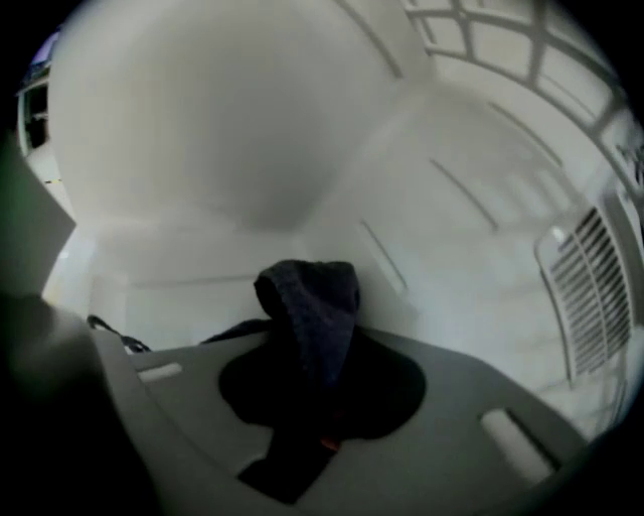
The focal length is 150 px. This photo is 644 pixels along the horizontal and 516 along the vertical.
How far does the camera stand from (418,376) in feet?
0.155

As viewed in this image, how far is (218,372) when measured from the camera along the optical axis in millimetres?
47

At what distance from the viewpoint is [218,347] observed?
6.4 cm
